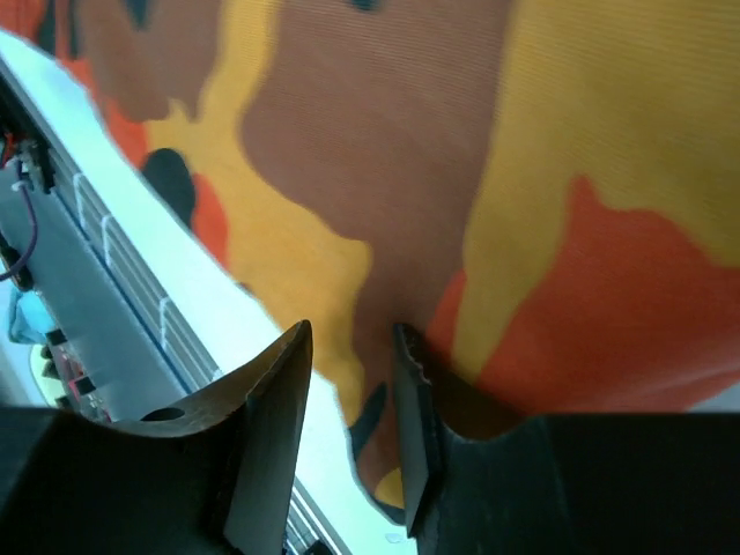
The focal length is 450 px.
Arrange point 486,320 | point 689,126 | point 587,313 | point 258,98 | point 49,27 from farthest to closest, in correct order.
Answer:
point 49,27 → point 258,98 → point 486,320 → point 587,313 → point 689,126

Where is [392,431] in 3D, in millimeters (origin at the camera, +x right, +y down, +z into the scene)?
(7, 54, 161)

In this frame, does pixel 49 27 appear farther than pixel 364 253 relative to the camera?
Yes

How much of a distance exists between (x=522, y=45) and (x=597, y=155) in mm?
26

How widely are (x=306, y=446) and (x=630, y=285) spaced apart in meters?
0.204

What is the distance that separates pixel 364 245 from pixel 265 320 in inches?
4.13

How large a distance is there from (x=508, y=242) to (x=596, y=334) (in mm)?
27

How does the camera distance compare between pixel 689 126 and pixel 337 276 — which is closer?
pixel 689 126

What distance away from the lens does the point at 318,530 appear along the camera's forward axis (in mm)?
284

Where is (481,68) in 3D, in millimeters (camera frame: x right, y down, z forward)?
(23, -44, 95)

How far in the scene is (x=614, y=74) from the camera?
0.080 meters

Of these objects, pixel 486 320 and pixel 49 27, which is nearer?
pixel 486 320

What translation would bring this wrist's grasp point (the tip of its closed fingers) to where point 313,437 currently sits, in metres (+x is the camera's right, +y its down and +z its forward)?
(-0.024, 0.066, 0.088)

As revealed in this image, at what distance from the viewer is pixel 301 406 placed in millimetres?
126

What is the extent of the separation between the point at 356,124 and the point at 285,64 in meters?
0.030

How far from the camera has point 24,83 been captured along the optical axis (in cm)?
37.6

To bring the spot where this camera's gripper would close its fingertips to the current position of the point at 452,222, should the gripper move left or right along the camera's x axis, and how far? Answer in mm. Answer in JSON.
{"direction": "right", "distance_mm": 26}

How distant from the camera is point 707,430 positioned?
0.034 meters

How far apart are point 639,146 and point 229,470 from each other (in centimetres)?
8.6

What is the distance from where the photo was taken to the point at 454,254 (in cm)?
11.7

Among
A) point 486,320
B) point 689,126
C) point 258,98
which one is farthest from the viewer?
point 258,98

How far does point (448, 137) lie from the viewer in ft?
0.348

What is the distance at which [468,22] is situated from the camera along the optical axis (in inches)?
3.68

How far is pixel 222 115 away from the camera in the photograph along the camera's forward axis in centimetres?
15.8

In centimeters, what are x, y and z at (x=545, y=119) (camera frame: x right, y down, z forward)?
(3.4, -3.1, 8.9)

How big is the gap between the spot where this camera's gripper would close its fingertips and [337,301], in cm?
1.3

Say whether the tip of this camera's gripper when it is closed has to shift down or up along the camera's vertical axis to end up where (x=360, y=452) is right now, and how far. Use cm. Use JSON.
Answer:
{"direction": "down", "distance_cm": 5.0}
